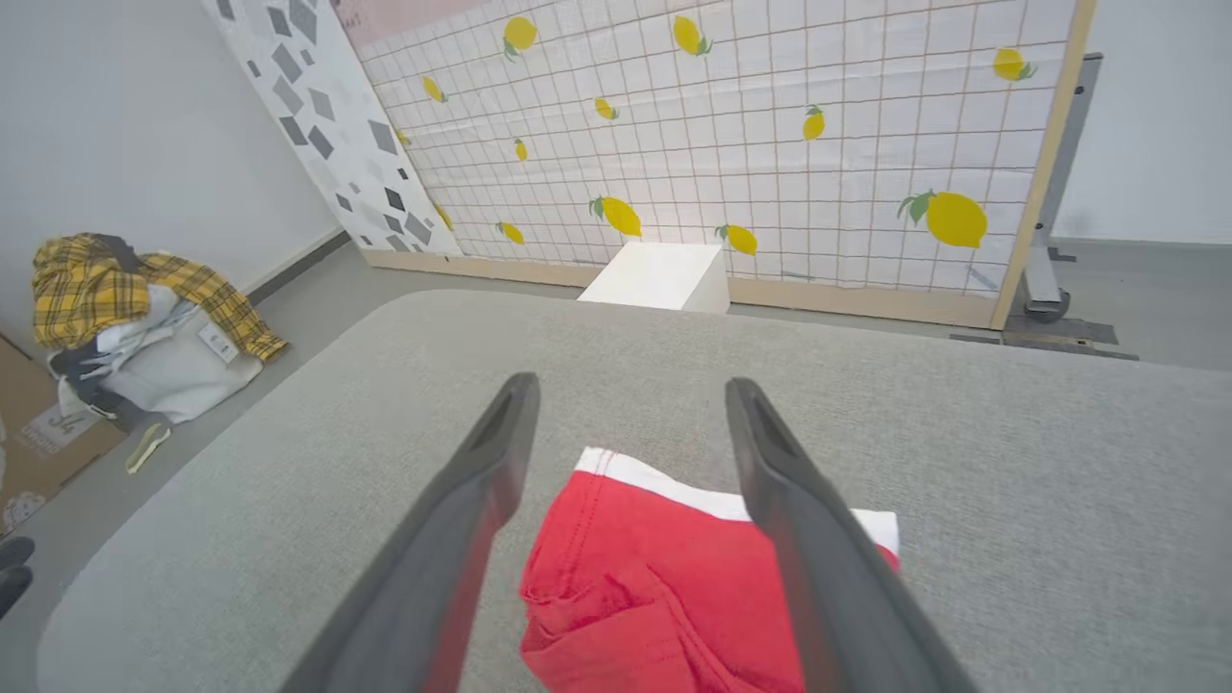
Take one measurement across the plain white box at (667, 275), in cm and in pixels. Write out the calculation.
Actual span ≈ 24.5 cm
Edge pixels: (601, 271), (725, 279)
Span in the image = sqrt((725 - 601)^2 + (279 - 271)^2) = 124 px
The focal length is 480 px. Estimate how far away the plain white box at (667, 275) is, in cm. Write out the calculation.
Distance = focal length * actual span / span in the image = 480 * 24.5 / 124 = 94.8 cm
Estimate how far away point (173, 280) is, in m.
1.192
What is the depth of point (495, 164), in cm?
106.3
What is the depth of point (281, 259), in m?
1.794
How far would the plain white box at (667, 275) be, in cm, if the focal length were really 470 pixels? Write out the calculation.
Distance = focal length * actual span / span in the image = 470 * 24.5 / 124 = 92.9 cm
